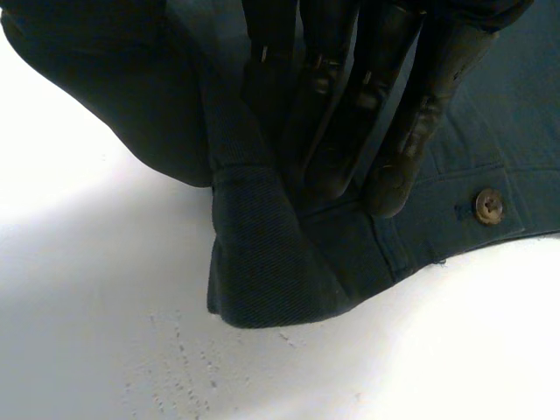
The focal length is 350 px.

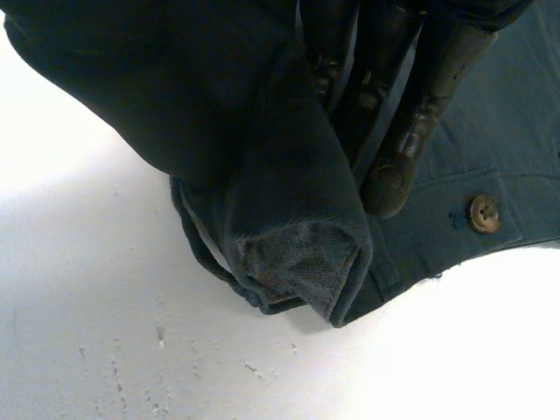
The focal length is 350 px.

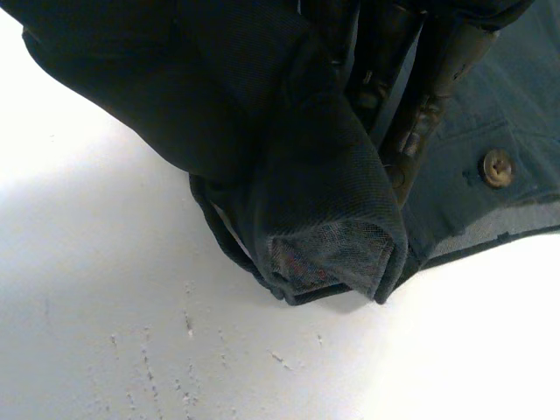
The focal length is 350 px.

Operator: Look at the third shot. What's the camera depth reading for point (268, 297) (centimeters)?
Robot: 11.9
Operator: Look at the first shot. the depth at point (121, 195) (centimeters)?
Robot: 13.9
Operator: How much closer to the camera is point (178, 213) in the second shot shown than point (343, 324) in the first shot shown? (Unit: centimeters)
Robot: 2.2
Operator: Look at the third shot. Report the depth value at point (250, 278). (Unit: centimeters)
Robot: 11.9
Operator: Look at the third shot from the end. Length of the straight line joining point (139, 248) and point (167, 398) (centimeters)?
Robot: 5.6
